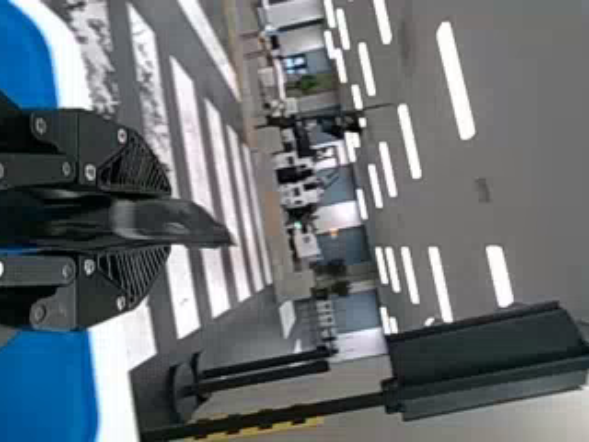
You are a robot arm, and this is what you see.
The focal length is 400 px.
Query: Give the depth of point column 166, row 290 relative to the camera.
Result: I'd say 230 centimeters.
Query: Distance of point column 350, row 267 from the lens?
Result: Around 1071 centimeters.
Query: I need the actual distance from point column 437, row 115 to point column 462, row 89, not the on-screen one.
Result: Just about 83 centimeters.
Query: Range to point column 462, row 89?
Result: It's 392 centimeters away.
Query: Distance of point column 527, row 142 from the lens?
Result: Somewhere near 298 centimeters.
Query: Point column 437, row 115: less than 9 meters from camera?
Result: yes
